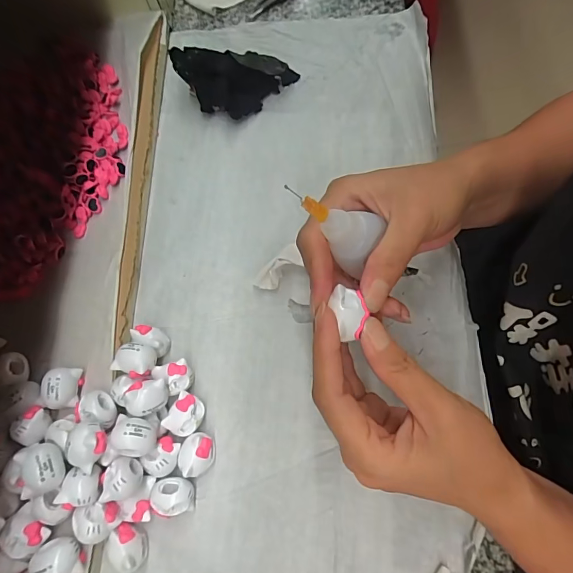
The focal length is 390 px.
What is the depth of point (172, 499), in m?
0.227
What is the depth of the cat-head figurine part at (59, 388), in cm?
24.9
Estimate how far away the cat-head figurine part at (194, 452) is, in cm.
24.2
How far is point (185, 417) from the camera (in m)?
0.242
